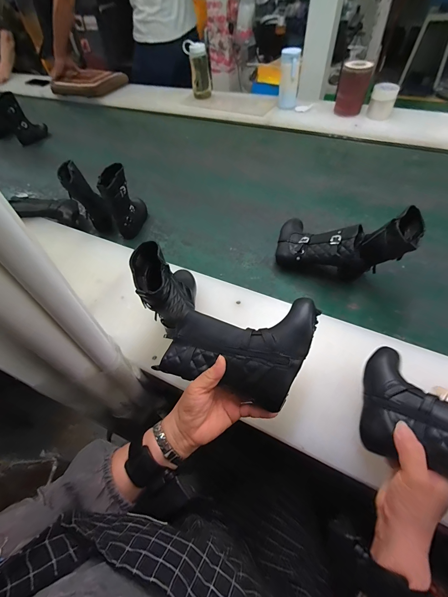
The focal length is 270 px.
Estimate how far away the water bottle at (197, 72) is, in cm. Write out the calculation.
Edge pixels: (190, 40), (204, 98)
Physical size ≈ 27.1 cm
Apparent size = √((204 - 190)² + (98 - 40)²) = 60 px
Distance from the camera = focal length × physical size / apparent size = 270 × 27.1 / 60 = 122.0 cm
